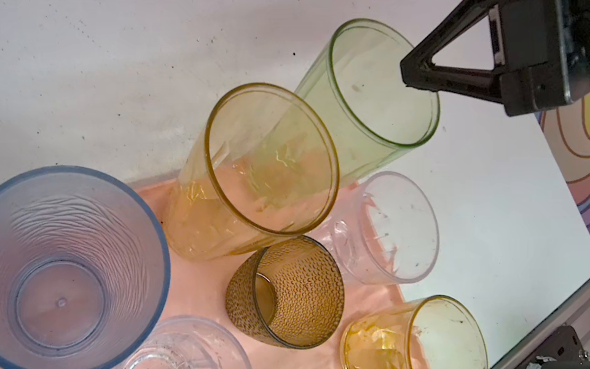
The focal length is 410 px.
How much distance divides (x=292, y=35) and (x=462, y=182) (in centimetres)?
26.6

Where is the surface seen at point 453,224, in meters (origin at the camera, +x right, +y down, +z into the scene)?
(0.180, 0.047, 0.512)

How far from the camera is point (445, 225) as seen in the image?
50.6cm

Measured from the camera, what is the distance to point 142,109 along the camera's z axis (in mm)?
348

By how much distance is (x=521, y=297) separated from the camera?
1.757 ft

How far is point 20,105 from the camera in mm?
295

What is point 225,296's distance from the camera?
327mm

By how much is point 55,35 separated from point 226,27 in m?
0.163

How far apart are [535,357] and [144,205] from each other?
1.625 ft

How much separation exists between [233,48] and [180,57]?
0.059m

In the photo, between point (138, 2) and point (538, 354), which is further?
point (538, 354)

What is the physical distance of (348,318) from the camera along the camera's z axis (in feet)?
1.279

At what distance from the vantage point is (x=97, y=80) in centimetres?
33.4

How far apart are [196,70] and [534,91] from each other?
275 millimetres

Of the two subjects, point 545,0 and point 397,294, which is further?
point 397,294

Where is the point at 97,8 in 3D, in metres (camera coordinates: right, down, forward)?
(-0.174, -0.143, 0.356)

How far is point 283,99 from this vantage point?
0.246 metres

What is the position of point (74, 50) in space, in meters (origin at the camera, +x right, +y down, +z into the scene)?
(-0.184, -0.104, 0.332)

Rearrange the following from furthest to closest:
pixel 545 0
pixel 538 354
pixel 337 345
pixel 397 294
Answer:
1. pixel 538 354
2. pixel 397 294
3. pixel 337 345
4. pixel 545 0

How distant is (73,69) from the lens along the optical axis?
326 millimetres

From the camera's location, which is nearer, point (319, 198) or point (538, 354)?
point (319, 198)

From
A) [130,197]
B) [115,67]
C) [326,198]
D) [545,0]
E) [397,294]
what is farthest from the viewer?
[397,294]

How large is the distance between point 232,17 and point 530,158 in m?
0.459
